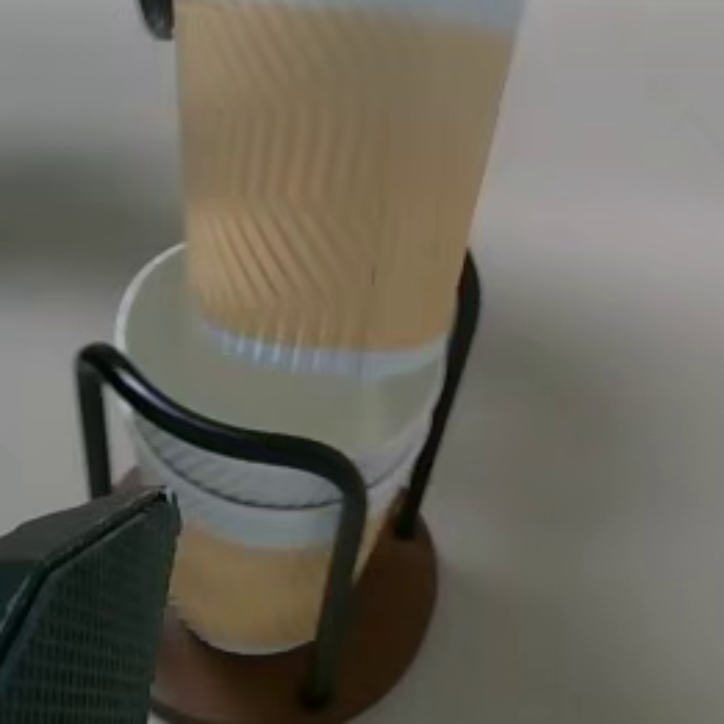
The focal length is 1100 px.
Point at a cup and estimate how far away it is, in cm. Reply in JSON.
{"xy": [345, 18], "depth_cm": 17.4}
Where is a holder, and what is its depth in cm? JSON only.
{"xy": [217, 694], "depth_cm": 29.0}
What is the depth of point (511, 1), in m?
0.183
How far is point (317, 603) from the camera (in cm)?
27.1
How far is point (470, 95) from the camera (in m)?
0.190
